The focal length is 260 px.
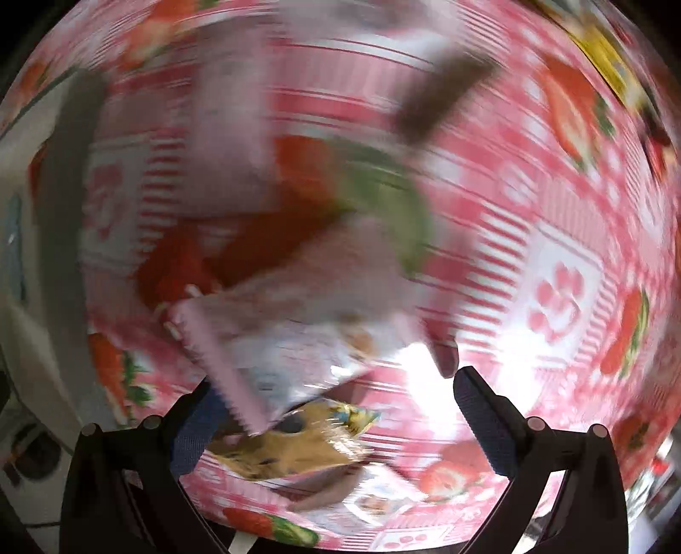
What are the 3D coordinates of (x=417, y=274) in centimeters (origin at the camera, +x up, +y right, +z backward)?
(0.6, 3.0, -9.9)

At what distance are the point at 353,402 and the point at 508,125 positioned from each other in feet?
0.479

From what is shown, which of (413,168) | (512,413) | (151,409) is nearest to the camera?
(512,413)

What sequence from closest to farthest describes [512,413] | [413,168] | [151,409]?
[512,413], [413,168], [151,409]

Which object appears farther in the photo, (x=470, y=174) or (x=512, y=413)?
(x=470, y=174)

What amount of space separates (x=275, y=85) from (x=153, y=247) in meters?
0.086

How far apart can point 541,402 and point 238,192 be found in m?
0.204

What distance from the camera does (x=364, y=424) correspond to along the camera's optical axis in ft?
0.369

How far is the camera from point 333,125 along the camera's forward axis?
0.277 ft

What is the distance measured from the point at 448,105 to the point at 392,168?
0.130 ft

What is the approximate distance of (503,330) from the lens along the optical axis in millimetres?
107

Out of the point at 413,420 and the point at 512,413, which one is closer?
the point at 512,413

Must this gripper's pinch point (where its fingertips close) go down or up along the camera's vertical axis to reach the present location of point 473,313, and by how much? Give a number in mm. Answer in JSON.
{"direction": "up", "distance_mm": 26}

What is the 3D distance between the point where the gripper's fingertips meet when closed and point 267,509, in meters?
0.144

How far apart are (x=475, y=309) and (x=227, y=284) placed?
0.342 feet

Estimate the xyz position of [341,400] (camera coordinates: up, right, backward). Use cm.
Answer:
(-5.1, 0.0, -11.3)

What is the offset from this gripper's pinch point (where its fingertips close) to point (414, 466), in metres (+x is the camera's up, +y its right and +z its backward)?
(-0.071, 0.043, 0.000)

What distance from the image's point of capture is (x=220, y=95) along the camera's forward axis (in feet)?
0.258

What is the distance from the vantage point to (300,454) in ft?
0.345

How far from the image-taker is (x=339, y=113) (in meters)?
0.083

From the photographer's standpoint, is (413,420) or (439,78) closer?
(439,78)

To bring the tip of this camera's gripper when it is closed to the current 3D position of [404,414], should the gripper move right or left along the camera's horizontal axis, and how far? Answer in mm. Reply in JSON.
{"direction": "right", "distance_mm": 30}

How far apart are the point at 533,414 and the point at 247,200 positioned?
0.658 feet

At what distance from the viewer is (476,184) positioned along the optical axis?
0.090 meters

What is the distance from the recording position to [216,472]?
13.0cm

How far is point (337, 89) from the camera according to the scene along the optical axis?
8.0cm

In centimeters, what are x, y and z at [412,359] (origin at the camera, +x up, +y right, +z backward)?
(-3.0, 3.1, -10.9)
